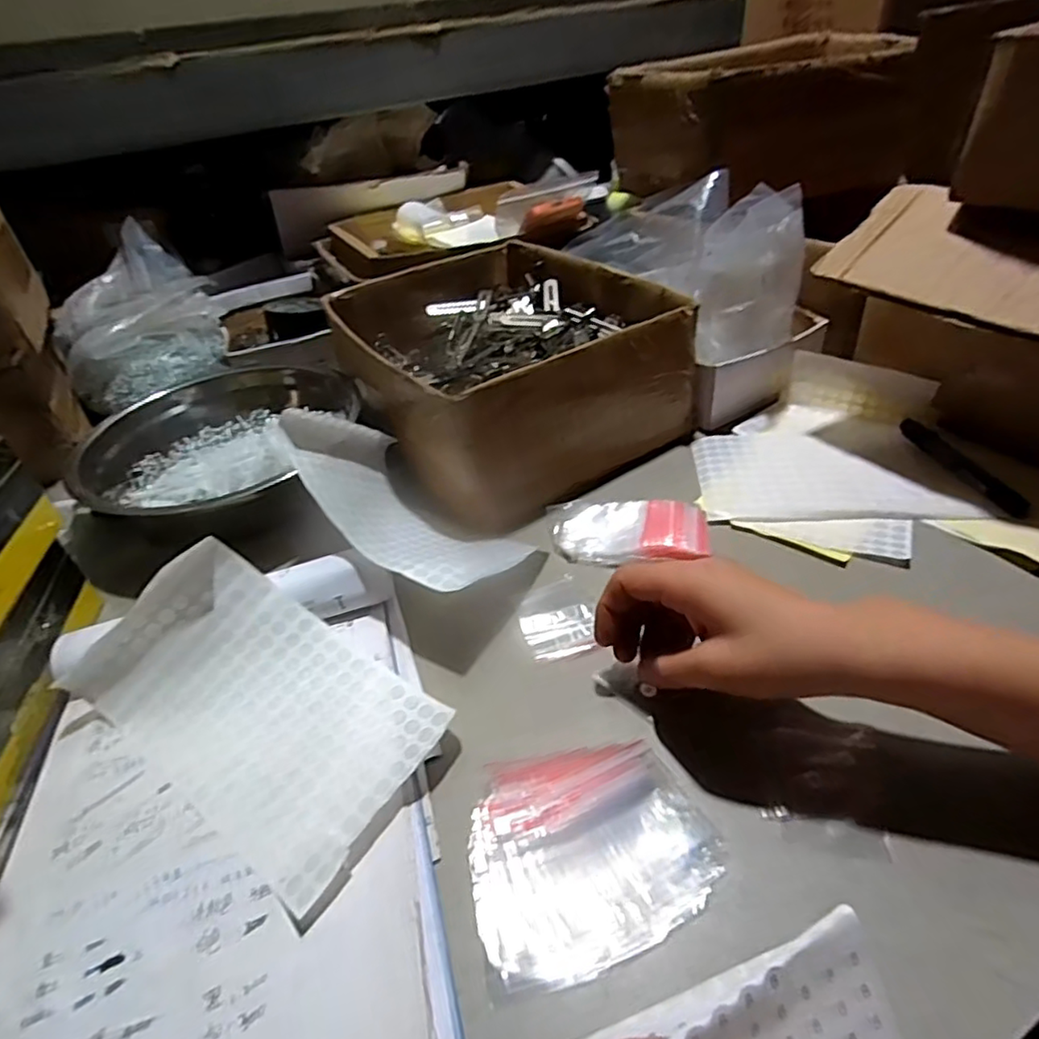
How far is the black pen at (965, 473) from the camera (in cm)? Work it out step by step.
Opposite edges: (902, 420), (1028, 516)
True span across the line of sight ≈ 13.3 cm
Span in the image = √((1028 − 902)² + (516 − 420)²) = 158 px
Focal length ≈ 630 px
Distance from the camera = focal length × true span / span in the image = 630 × 13.3 / 158 = 53.0 cm
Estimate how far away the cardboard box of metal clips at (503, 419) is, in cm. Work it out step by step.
Opposite edges: (333, 346), (695, 346)
True span across the line of sight ≈ 36.1 cm
Span in the image = 695 − 333 = 362 px
Distance from the camera = focal length × true span / span in the image = 630 × 36.1 / 362 = 62.8 cm
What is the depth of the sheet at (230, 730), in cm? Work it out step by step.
Opposite edges: (144, 589), (377, 816)
True span across the line of sight ≈ 19.4 cm
Span in the image = √((377 − 144)² + (816 − 589)²) = 325 px
Distance from the camera = focal length × true span / span in the image = 630 × 19.4 / 325 = 37.6 cm
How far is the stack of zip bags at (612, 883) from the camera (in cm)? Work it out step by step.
Opposite edges: (468, 866), (725, 866)
True span across the line of sight ≈ 12.8 cm
Span in the image = 725 − 468 = 257 px
Distance from the camera = focal length × true span / span in the image = 630 × 12.8 / 257 = 31.4 cm
